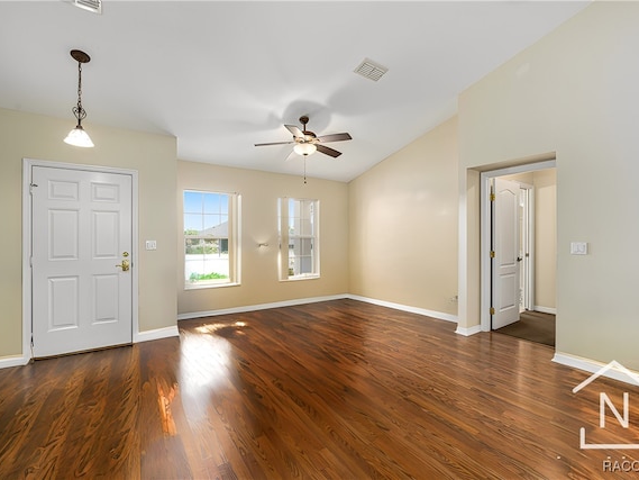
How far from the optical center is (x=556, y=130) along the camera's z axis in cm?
317

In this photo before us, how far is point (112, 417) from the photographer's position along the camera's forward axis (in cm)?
228

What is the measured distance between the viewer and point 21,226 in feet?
11.0

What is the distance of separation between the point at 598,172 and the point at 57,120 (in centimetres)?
587

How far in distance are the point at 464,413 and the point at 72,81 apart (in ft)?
15.3

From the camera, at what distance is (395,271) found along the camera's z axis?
576 cm

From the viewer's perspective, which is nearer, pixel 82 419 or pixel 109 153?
pixel 82 419

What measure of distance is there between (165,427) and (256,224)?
4.01 m

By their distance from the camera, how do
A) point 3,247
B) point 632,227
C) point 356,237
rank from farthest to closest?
point 356,237, point 3,247, point 632,227

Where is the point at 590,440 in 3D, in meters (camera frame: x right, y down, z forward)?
(1.76, 1.30, 1.89)

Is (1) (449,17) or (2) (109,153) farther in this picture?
(2) (109,153)

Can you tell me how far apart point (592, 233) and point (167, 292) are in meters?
5.10

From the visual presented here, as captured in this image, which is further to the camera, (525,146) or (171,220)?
(171,220)

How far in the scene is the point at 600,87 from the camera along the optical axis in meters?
2.86

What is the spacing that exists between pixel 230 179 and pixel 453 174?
3.87m

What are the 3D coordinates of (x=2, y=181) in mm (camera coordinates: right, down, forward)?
(-3388, -626, 3277)

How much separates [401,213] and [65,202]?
5013mm

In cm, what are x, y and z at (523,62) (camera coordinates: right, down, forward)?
(240, -208, 343)

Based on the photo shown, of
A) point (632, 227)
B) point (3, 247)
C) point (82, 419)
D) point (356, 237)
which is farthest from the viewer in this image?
point (356, 237)

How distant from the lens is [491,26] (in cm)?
300

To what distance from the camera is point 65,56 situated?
2744 millimetres

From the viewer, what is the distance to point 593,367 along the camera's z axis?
114 inches

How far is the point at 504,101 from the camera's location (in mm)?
3617
